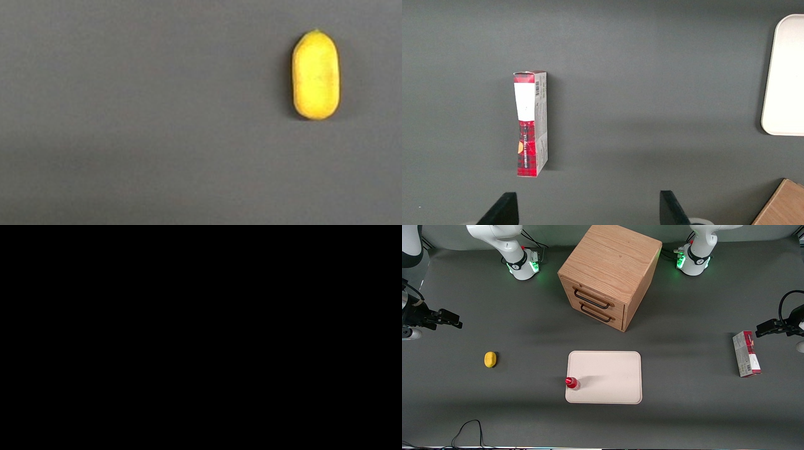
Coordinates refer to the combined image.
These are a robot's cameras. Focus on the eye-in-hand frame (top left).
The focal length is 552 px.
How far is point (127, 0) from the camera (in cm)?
56.5
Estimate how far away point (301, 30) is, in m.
0.567
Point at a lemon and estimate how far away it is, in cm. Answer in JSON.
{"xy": [317, 73], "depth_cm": 52.4}
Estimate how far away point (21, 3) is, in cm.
56.7
